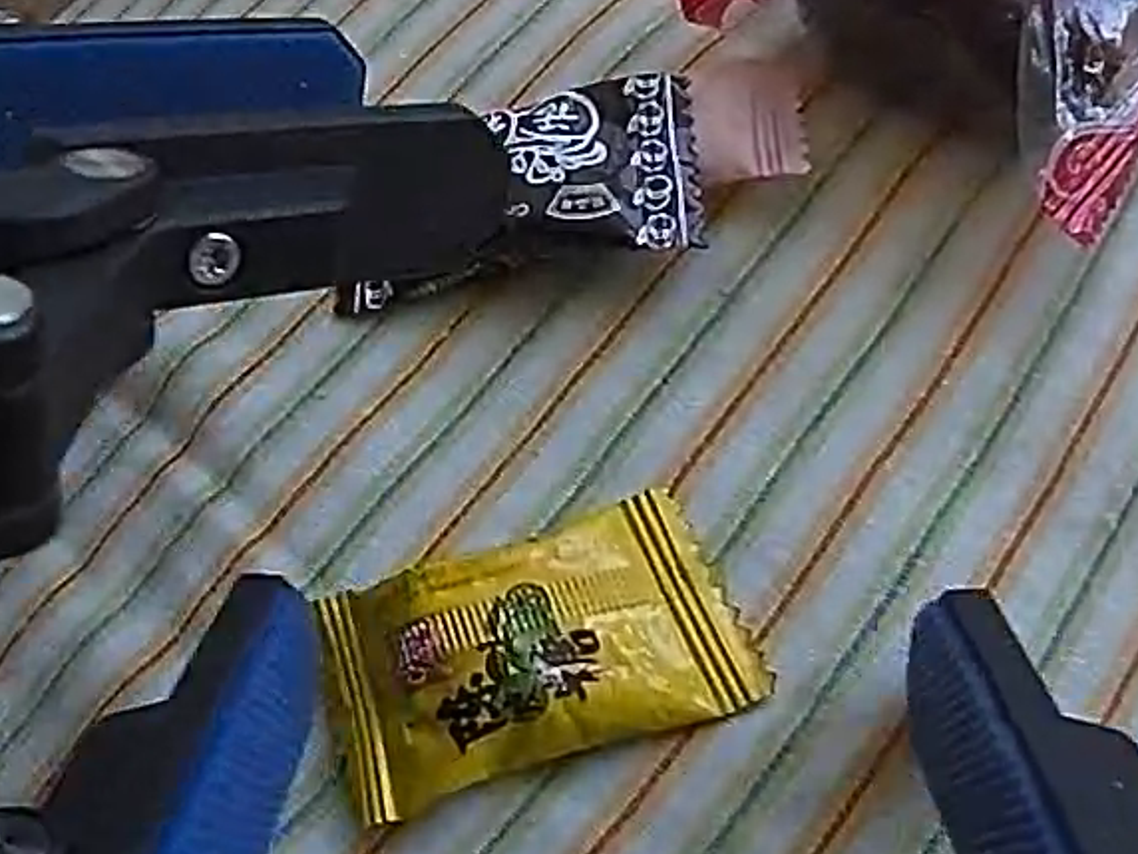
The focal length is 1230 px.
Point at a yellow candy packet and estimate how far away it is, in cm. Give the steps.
Pixel: (474, 669)
Opposite edges: (499, 547), (567, 755)
Apparent span = √((567 - 499)² + (755 - 547)²) = 219 px
True span ≈ 2.4 cm
Depth = focal length · true span / apparent span = 1230 · 2.4 / 219 = 13.5 cm
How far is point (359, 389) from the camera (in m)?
0.159
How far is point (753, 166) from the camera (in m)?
0.163
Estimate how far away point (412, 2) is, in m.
0.200
